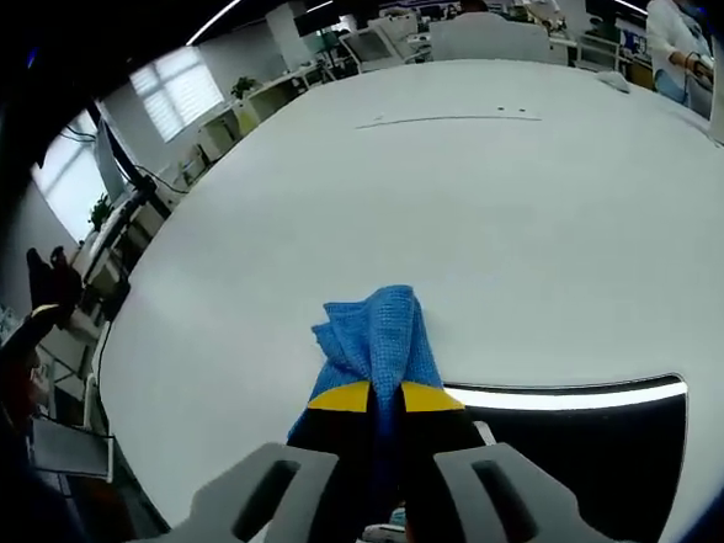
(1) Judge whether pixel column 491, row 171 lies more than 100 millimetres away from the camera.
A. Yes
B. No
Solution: A
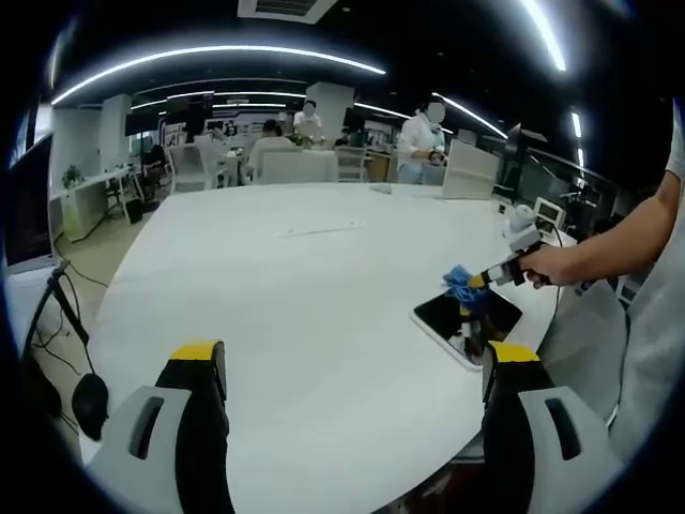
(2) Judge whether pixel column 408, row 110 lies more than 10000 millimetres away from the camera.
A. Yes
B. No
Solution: B
